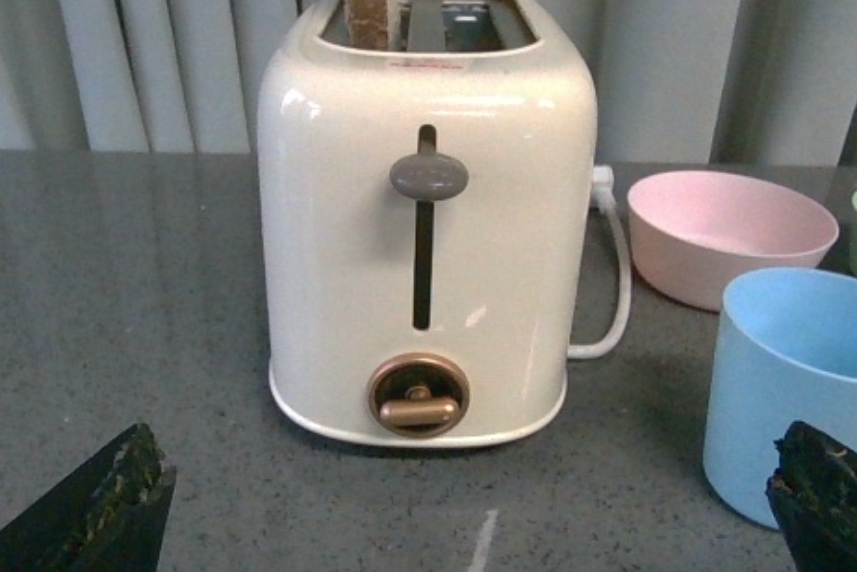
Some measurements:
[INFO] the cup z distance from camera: 30.5 cm.
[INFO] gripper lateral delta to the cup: 17.0 cm right.
